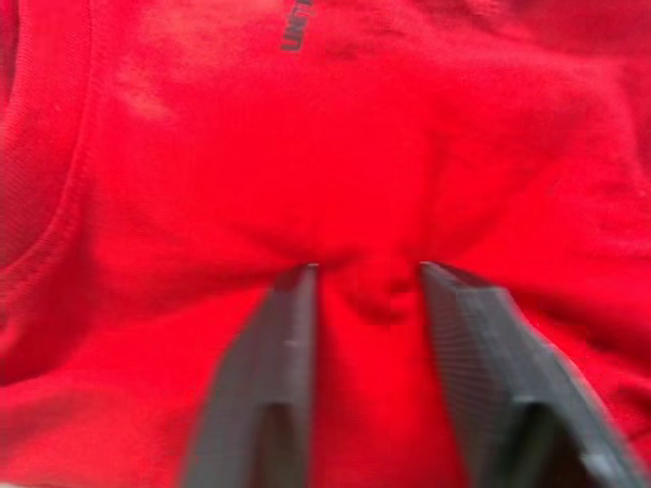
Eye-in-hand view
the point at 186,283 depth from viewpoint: 9.8 centimetres
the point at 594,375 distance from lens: 9.0 centimetres
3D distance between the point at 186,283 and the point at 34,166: 4.3 centimetres
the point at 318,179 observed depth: 9.9 centimetres
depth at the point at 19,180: 8.9 centimetres
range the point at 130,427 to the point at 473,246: 9.1 centimetres
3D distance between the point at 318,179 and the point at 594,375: 7.8 centimetres
